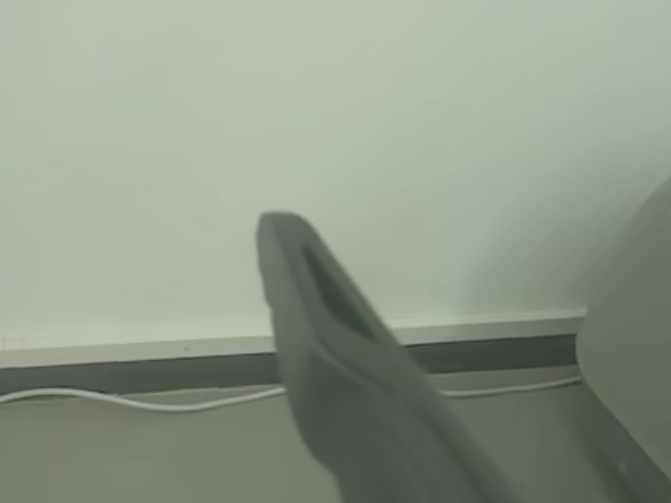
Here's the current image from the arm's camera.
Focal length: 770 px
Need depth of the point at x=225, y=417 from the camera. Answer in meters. Estimated at 0.834 m.
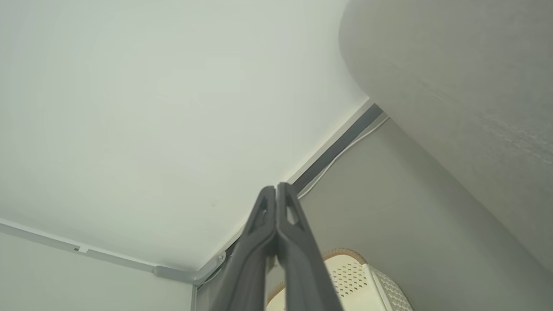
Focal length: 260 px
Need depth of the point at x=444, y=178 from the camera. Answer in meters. Estimated at 0.550 m.
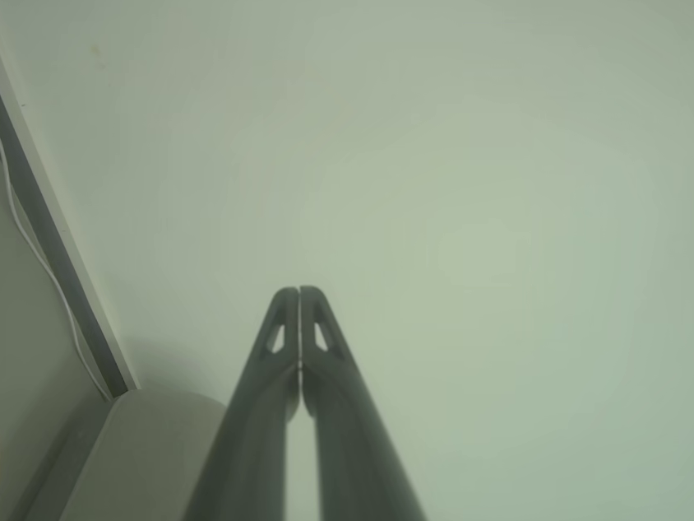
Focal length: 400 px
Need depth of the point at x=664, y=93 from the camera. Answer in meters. Estimated at 0.632 m.
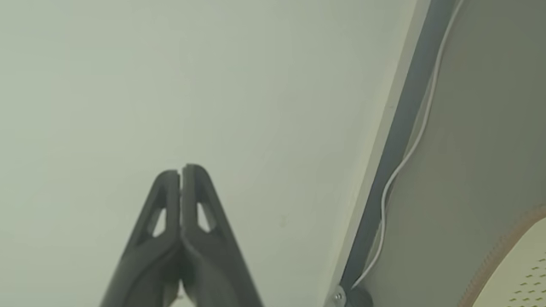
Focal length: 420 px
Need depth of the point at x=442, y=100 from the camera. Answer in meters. Estimated at 0.788 m.
